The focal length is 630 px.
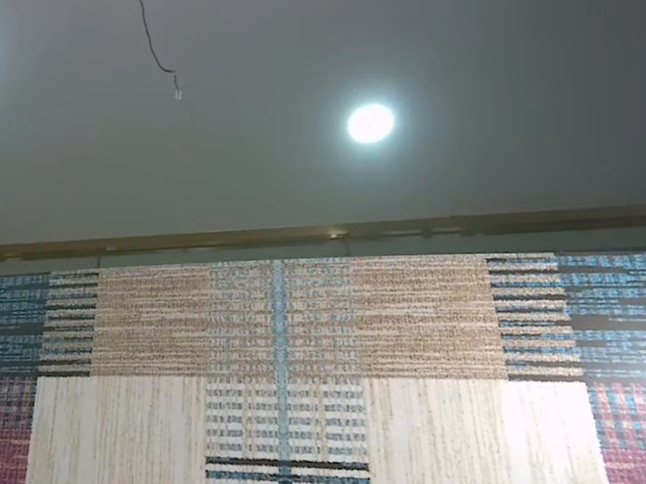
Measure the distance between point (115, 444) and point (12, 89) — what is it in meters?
1.685

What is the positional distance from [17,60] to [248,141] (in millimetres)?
851

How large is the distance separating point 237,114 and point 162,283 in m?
1.527

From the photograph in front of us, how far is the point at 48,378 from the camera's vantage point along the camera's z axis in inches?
26.77

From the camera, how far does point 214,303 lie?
732 mm

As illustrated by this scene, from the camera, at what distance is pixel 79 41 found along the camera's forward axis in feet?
6.047

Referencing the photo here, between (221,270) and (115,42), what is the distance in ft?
4.481

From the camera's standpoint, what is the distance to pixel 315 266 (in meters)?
0.763

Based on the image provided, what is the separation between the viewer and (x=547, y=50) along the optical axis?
7.095ft

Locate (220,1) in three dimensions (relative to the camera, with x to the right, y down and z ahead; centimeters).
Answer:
(-29.3, -63.2, 182.3)

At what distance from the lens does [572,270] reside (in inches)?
31.11

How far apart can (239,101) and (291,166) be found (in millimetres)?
389

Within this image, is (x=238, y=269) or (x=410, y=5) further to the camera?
(x=410, y=5)

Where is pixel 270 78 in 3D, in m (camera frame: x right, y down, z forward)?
(-0.181, -0.482, 2.092)

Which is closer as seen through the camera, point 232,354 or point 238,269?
point 232,354

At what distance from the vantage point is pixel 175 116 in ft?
7.104

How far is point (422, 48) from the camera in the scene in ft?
6.828

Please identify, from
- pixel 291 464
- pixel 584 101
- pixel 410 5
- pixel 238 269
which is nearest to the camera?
pixel 291 464

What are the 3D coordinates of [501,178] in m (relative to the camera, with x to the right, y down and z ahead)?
(0.575, -0.204, 2.660)

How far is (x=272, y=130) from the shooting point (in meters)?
2.290

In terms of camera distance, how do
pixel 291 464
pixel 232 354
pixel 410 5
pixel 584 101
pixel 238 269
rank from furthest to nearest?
pixel 584 101
pixel 410 5
pixel 238 269
pixel 232 354
pixel 291 464

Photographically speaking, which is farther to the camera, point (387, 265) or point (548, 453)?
point (387, 265)

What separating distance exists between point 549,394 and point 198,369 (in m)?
0.338
